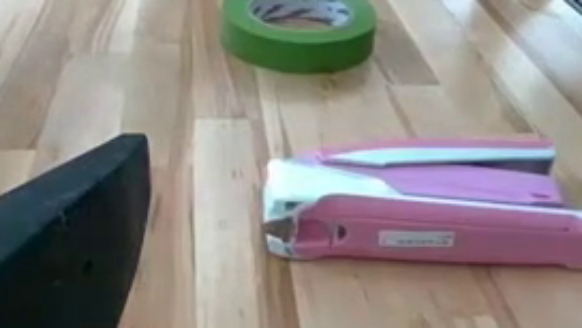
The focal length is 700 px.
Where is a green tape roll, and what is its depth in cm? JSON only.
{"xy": [300, 24], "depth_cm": 54.7}
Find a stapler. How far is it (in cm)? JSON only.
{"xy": [418, 202], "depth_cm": 33.2}
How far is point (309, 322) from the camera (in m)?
0.305
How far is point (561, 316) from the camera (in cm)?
32.1
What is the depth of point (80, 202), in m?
0.079
